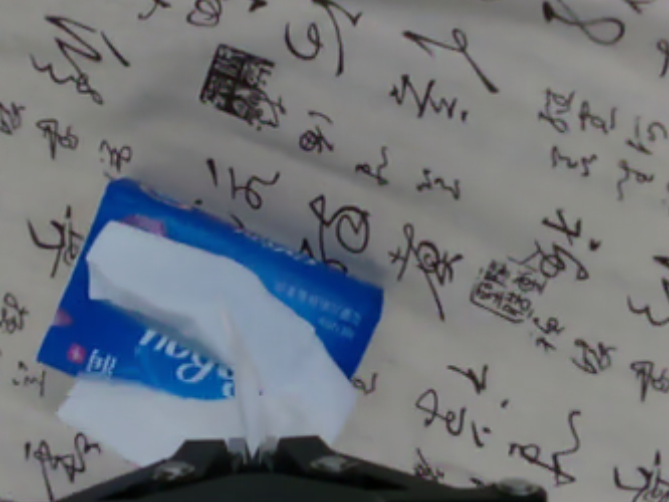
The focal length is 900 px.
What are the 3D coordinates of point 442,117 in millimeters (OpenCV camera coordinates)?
(52, -64, 437)

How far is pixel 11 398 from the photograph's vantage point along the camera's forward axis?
46.1 centimetres

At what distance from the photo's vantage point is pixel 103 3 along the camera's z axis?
1.399 feet

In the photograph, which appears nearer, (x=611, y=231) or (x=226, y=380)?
(x=226, y=380)

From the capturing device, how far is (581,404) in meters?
0.458

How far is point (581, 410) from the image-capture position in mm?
458

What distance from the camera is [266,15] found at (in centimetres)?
42.8

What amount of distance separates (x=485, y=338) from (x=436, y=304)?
1.13 inches

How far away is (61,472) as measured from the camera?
0.467 m

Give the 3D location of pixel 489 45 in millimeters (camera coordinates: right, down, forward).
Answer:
(72, -97, 430)

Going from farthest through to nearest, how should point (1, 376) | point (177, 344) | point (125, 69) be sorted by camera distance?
1. point (1, 376)
2. point (125, 69)
3. point (177, 344)

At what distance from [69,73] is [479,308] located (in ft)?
0.755

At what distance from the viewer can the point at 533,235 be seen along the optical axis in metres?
0.445

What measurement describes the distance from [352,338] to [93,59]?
0.183 metres

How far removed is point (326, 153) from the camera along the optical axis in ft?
1.447

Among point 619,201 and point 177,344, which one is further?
point 619,201

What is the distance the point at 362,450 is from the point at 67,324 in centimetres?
16.1

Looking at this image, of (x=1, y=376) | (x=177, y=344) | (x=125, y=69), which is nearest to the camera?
(x=177, y=344)

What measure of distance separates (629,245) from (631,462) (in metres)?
0.107

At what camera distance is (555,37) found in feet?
1.408

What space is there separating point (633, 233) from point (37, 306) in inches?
11.62

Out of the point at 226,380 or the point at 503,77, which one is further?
the point at 503,77

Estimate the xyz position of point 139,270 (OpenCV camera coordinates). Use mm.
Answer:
(-84, 8, 388)
